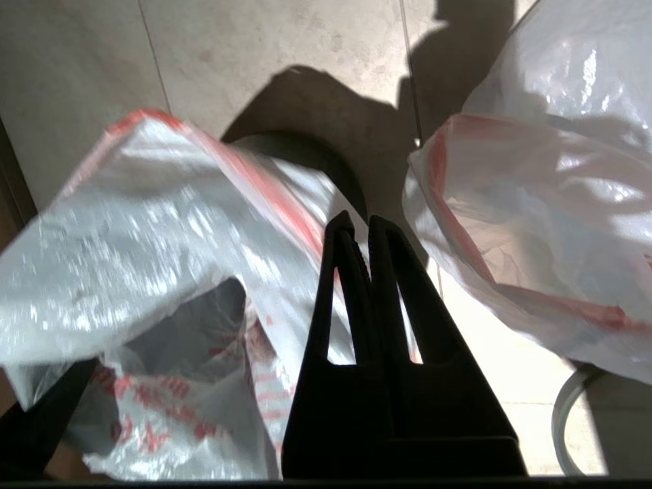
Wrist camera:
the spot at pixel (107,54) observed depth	20.8 in
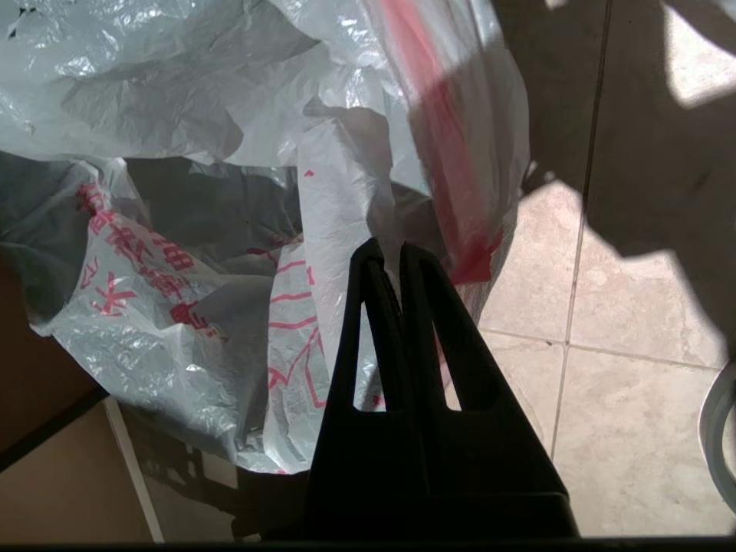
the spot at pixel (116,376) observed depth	10.3 in
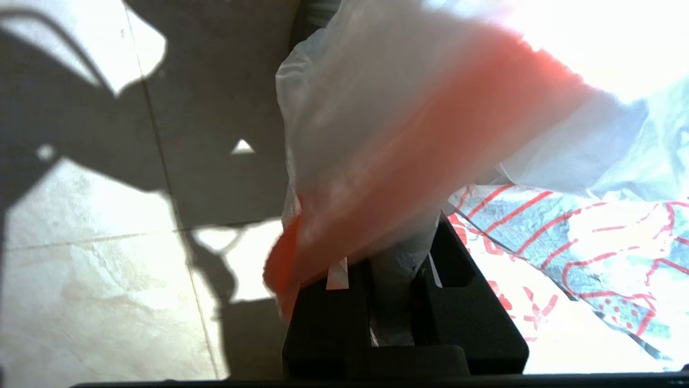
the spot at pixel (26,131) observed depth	12.2 in
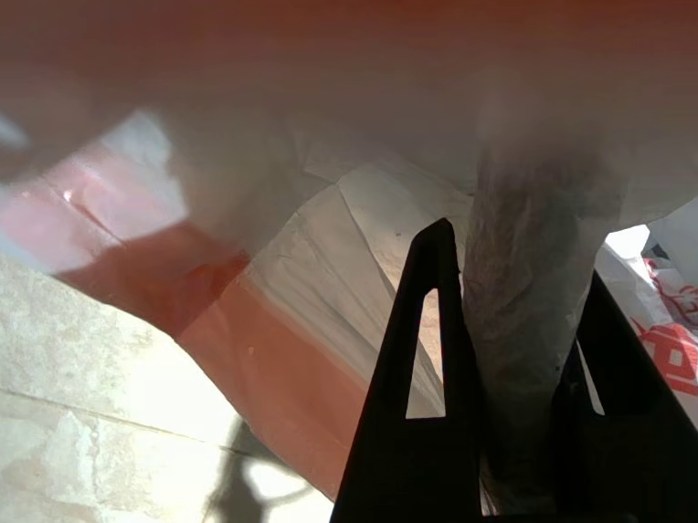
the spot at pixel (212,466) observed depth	17.3 in
